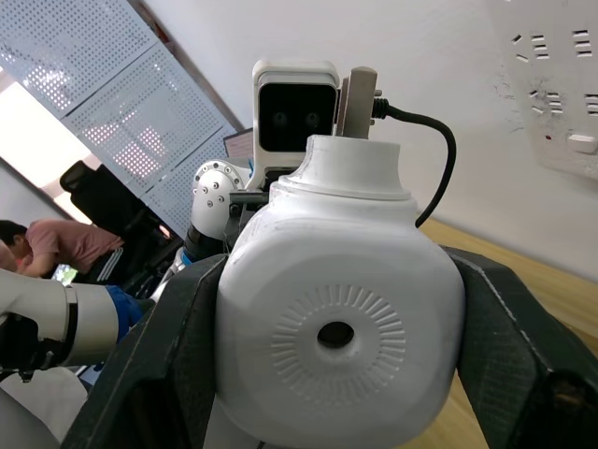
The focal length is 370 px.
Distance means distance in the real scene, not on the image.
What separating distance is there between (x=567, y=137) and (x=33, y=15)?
4.576 ft

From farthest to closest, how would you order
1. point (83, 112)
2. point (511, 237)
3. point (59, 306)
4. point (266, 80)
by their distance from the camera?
point (83, 112) → point (511, 237) → point (59, 306) → point (266, 80)

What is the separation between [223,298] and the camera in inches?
3.10

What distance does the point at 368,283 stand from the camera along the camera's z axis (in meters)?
0.078

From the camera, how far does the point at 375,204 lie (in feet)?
0.266

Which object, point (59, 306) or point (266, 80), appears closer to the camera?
point (266, 80)

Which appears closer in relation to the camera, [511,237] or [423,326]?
[423,326]

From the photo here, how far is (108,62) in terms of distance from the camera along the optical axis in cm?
116.5

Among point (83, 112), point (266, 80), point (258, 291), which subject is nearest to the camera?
point (258, 291)

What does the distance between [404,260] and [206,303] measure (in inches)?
1.72

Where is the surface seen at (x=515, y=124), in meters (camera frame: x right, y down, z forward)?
(0.194, -0.090, 0.325)

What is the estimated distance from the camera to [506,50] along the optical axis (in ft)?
0.769

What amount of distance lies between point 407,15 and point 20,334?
437mm

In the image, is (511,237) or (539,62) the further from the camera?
(511,237)

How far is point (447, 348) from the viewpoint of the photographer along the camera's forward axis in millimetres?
81

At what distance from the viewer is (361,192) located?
0.268ft

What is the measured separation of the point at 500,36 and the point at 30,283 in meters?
0.391

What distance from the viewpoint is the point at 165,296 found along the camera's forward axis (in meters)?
0.074

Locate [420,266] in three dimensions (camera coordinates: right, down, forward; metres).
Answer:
(0.026, 0.009, 0.078)

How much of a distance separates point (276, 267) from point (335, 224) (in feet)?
0.051

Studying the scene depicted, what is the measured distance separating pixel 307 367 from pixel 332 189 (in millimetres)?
40

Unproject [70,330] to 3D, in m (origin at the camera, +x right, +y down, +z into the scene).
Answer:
(-0.187, 0.086, 0.289)

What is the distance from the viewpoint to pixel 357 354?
3.19 inches
